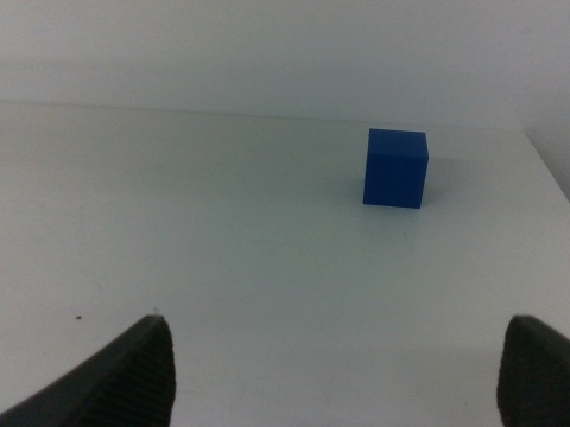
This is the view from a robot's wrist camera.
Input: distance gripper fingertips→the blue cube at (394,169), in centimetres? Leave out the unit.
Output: 34.2
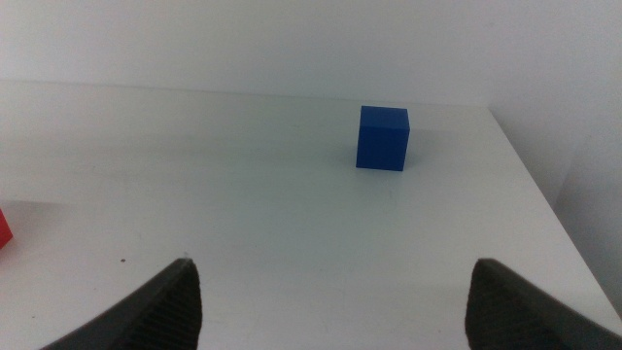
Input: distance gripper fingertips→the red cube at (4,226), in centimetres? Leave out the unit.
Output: 34.3
